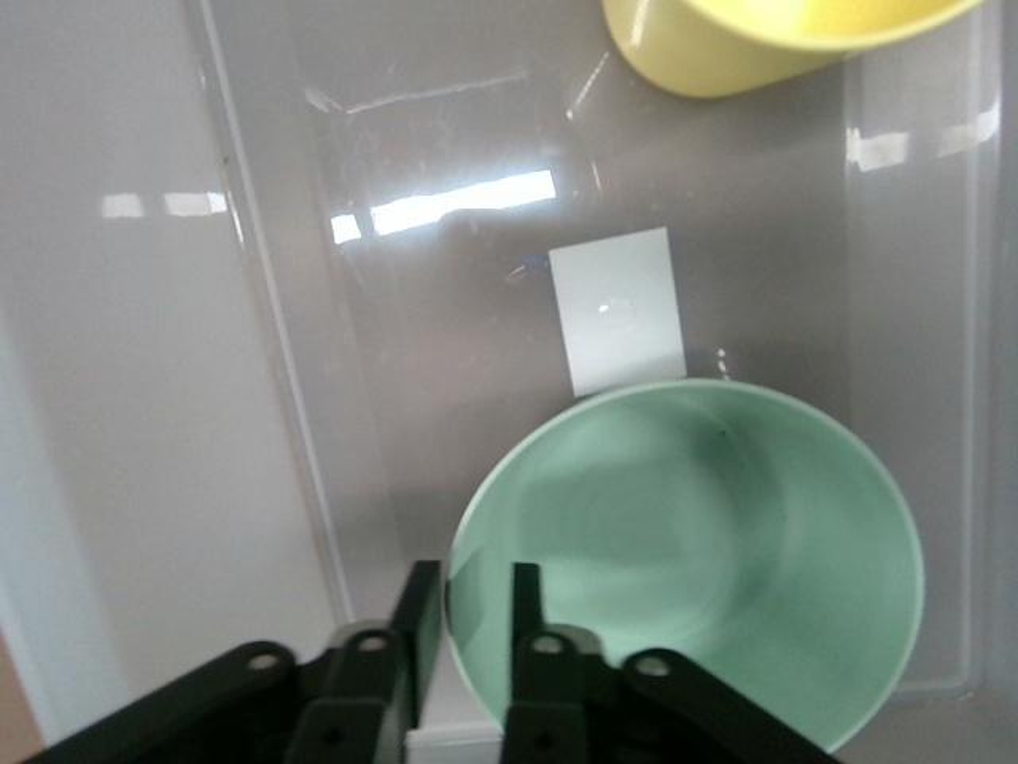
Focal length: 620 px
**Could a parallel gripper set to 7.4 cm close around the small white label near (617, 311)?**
Yes.

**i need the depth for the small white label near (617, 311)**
Depth: 18.8 cm.

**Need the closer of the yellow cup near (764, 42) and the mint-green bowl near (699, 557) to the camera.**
It's the yellow cup.

